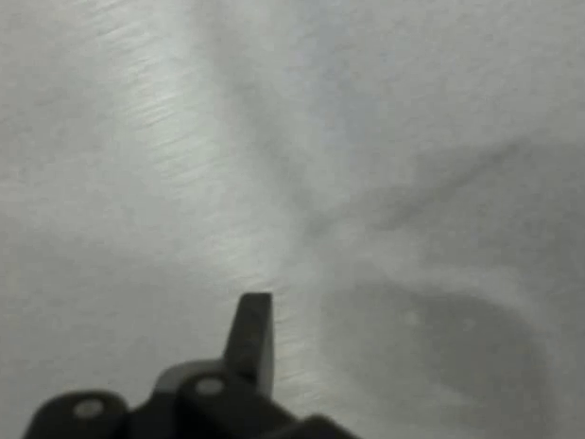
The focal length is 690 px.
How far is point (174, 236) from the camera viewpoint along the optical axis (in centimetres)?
26.3

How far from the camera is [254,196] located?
256 millimetres

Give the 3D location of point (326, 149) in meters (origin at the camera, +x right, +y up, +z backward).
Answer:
(0.012, 0.025, -0.248)

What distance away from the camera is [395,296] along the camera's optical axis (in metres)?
0.266

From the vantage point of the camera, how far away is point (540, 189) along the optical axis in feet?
0.815

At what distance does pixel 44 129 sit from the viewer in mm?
254

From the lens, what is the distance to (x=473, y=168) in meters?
0.247

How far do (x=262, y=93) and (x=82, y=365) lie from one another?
135mm

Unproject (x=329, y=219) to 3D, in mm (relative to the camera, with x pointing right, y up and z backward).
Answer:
(14, 0, -257)

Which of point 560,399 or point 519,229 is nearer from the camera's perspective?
point 519,229

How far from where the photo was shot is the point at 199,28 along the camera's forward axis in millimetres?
238

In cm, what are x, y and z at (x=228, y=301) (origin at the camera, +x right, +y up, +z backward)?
(-2.5, -3.2, -27.1)

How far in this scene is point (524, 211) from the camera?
25.1 cm

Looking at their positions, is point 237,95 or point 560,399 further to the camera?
point 560,399

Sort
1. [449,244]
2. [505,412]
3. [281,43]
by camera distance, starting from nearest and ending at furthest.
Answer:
[281,43]
[449,244]
[505,412]

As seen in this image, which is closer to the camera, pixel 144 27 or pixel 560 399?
pixel 144 27

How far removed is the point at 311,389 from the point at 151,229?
92mm

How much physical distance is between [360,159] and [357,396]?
0.100 metres

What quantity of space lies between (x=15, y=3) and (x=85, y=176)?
6.3cm

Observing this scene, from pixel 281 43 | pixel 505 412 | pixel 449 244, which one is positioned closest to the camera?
pixel 281 43

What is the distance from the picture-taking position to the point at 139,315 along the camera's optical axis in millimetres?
276

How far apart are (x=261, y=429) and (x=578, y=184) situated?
0.186 m

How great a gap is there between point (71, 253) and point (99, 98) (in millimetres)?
61
